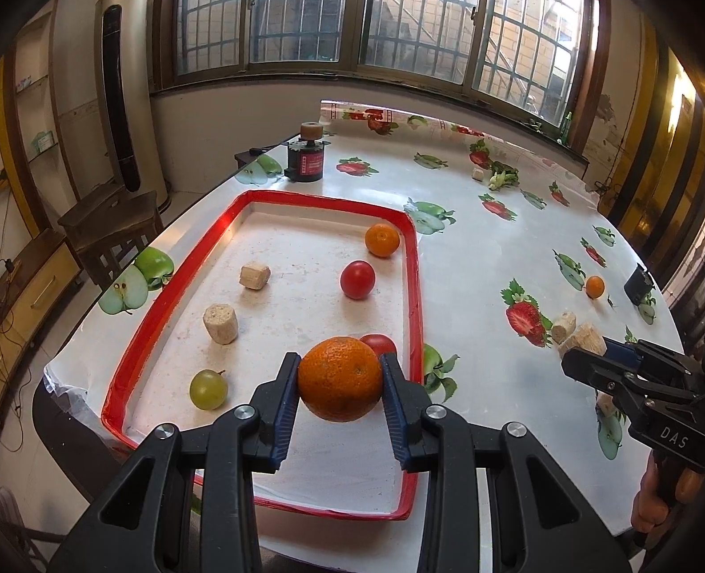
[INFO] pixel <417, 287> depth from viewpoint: 9.1 in
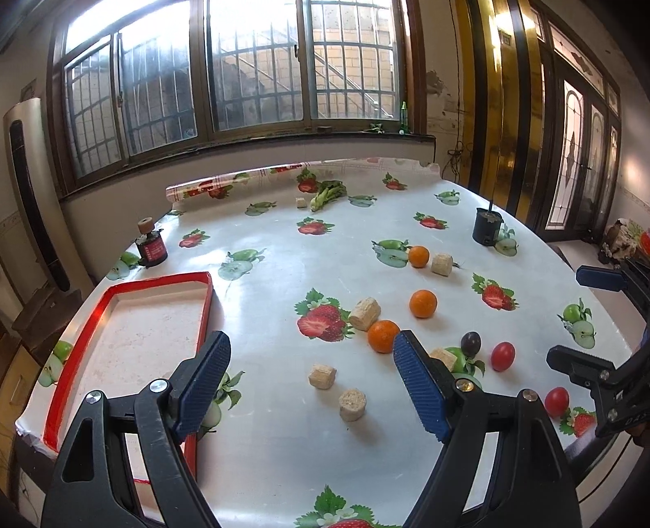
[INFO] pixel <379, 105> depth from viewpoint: 56.0 in
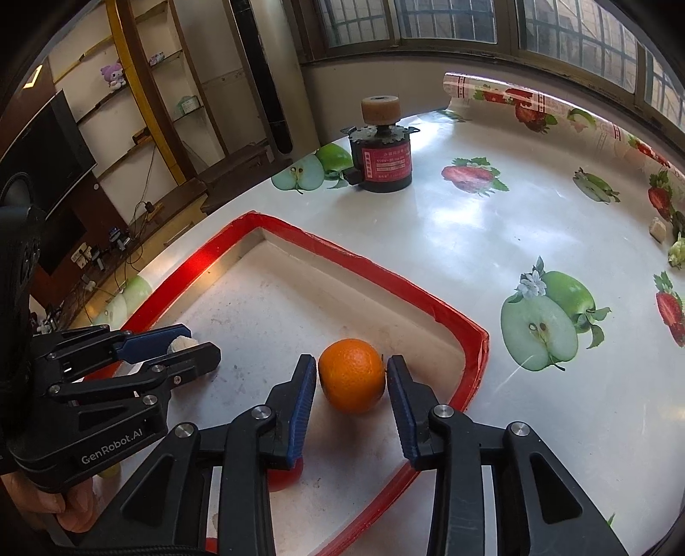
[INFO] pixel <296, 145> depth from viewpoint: 64.1 in
